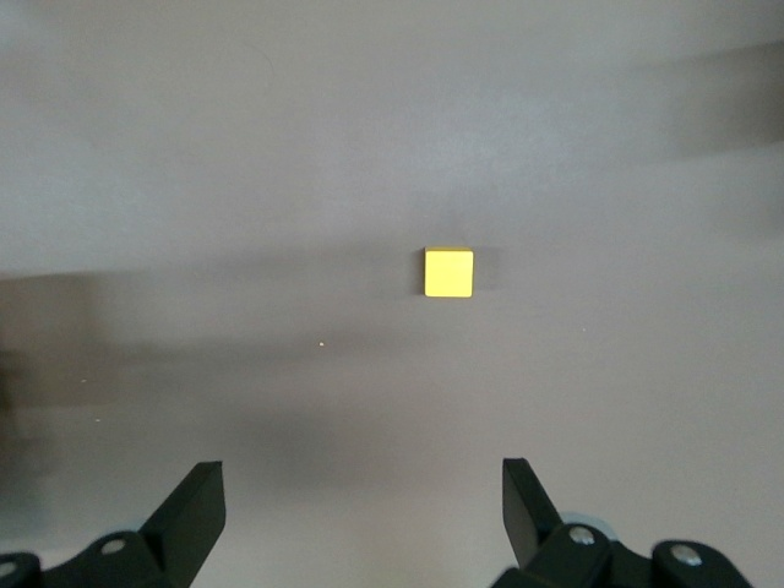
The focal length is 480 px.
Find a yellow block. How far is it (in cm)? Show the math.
Position in the image: (447, 263)
Edges: (449, 248), (449, 297)
Size in pixels = 297 − 248 = 49 px
Real size ≈ 5.3 cm
Depth = focal length × real size / size in pixels = 480 × 5.3 / 49 = 51.9 cm
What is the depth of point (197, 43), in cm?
51.0
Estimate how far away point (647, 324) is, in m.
0.555
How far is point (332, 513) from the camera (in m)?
0.630
